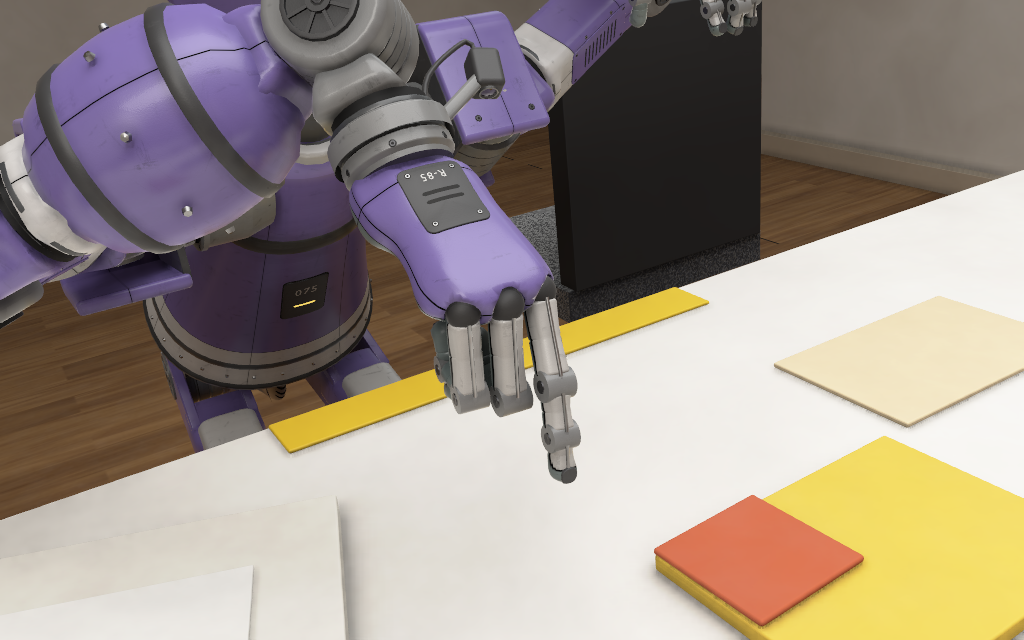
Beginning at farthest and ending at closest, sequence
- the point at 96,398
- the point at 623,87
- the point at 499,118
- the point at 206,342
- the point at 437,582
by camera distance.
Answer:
the point at 96,398, the point at 623,87, the point at 206,342, the point at 499,118, the point at 437,582

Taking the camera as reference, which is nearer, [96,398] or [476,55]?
[476,55]

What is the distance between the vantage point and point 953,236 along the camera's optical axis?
3.599 ft

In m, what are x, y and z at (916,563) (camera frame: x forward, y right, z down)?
(0.577, 0.241, 0.145)

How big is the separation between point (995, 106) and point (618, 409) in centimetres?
301.6

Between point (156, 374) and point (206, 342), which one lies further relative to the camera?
point (156, 374)

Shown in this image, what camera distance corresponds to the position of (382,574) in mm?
635

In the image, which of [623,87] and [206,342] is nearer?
[206,342]

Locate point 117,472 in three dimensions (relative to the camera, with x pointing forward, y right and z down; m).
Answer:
(2.225, -0.906, 0.350)

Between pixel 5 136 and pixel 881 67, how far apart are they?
369.2 centimetres

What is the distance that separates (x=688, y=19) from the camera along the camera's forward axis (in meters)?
1.585

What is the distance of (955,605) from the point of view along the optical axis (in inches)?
21.33

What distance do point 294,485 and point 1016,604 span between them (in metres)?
0.495

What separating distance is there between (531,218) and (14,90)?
3.249m

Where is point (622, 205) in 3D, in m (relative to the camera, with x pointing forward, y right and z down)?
(1.630, 0.186, -0.193)

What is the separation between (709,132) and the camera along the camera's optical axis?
1.681m

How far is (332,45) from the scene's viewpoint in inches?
18.71

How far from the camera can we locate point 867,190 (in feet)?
11.834

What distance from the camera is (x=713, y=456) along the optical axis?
727 mm

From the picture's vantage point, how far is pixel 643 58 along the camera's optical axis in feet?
5.125

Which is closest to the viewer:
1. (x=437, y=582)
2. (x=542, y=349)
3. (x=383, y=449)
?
(x=542, y=349)

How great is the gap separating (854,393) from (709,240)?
999 mm

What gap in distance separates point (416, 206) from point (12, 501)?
204.9 centimetres
